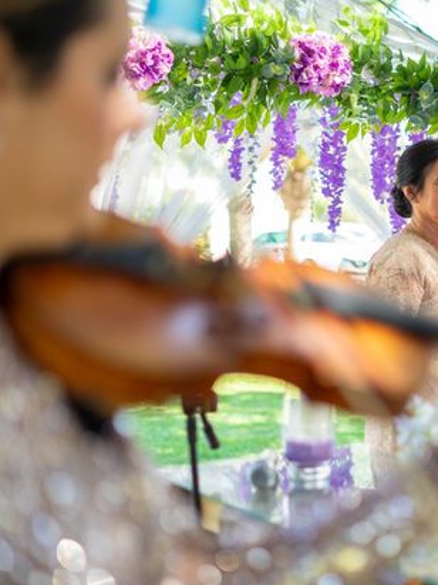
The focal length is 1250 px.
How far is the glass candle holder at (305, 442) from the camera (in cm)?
287.5
